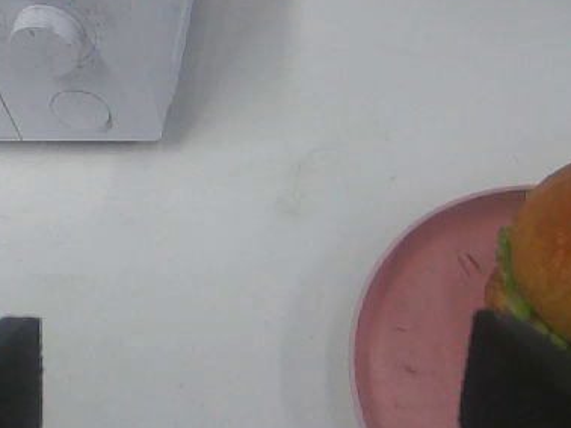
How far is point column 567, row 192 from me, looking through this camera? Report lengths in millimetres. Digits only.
342
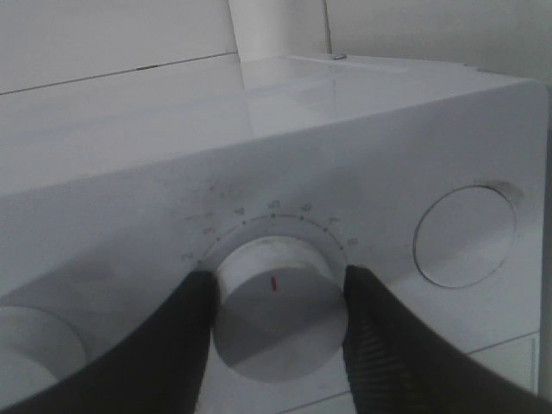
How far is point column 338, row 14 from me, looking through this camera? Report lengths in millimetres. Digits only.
320
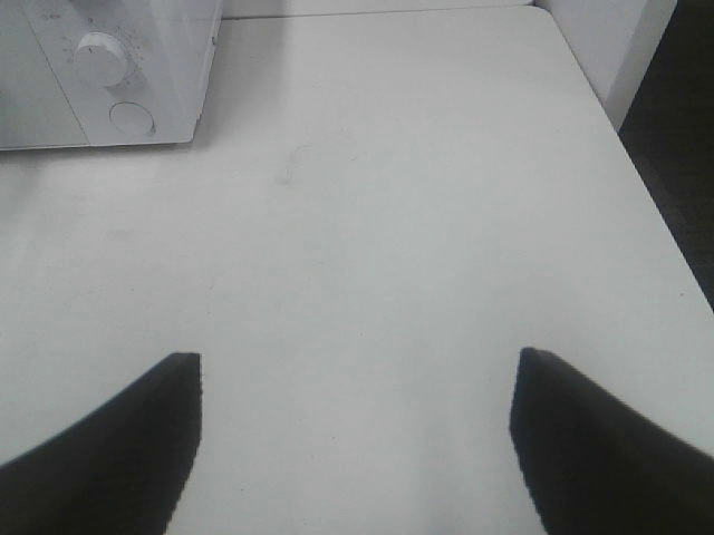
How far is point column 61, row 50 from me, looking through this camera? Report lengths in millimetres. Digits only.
428
